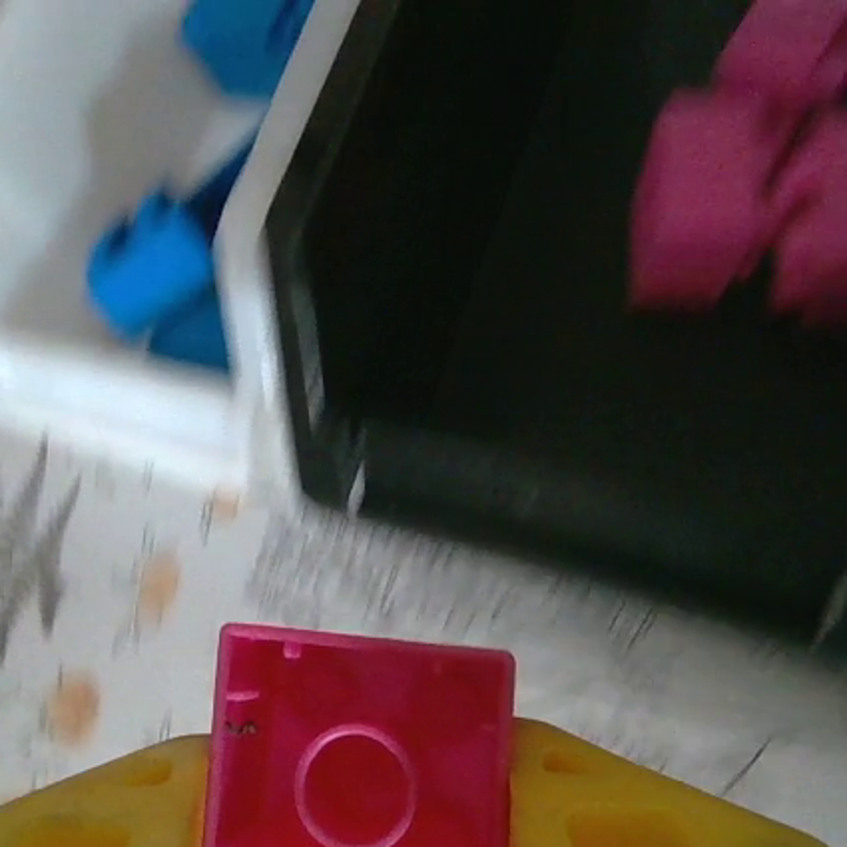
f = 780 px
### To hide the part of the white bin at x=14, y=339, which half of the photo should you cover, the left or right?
left

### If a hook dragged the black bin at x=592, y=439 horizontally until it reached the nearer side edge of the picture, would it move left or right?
right

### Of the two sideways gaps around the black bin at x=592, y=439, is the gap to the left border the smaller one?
no

